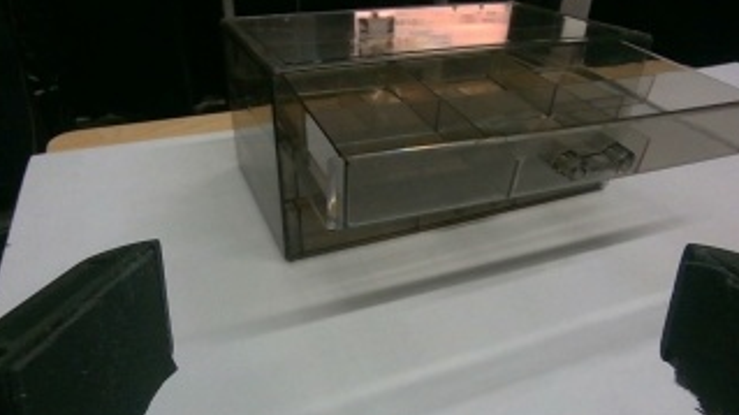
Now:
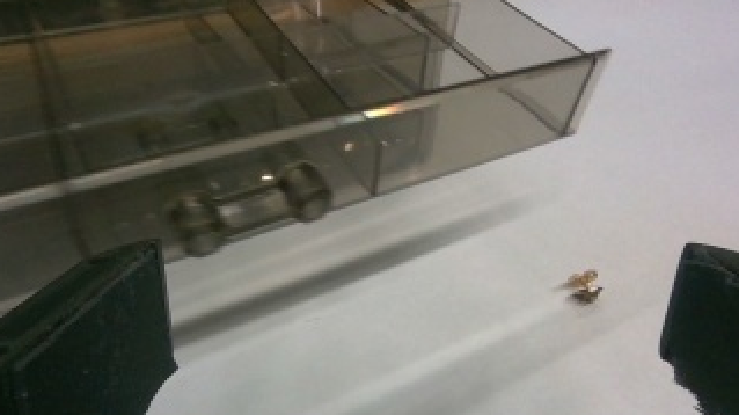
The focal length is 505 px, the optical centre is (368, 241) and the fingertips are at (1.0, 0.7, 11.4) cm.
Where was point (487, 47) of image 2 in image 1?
[673, 100]
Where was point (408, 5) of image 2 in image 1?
[609, 77]
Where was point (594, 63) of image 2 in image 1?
out of view
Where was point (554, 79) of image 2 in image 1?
[733, 114]
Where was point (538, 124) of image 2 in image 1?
[720, 144]
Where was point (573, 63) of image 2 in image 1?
out of view
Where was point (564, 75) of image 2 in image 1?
out of view
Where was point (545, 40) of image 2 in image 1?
[724, 91]
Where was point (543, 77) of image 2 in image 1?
[722, 112]
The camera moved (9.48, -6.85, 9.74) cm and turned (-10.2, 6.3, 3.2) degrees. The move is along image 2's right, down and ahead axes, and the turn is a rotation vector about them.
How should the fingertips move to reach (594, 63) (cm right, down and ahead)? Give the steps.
Same point in image 1: out of view, so can't triangulate
Estimated depth ≈ 14.8 cm
Right of the camera = (x - centre x) * depth / focal length = (594 - 368) * 14.8 / 505 = 6.6 cm
Down from the camera = (y - centre y) * depth / focal length = (63 - 241) * 14.8 / 505 = -5.2 cm
From the fingertips = (right, down, depth) - fingertips = (6.6, -5.2, 14.8) - (1.0, 0.7, 11.4) = (5.6, -5.9, 3.4) cm
Between the fingers? no
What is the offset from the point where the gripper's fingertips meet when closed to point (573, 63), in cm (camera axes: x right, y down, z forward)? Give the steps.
Same point in image 1: out of view, so can't triangulate
Estimated depth ≈ 14.3 cm
Right of the camera = (x - centre x) * depth / focal length = (573 - 368) * 14.3 / 505 = 5.8 cm
Down from the camera = (y - centre y) * depth / focal length = (63 - 241) * 14.3 / 505 = -5.0 cm
From the fingertips = (right, down, depth) - fingertips = (5.8, -5.0, 14.3) - (1.0, 0.7, 11.4) = (4.8, -5.7, 2.9) cm
Between the fingers? no
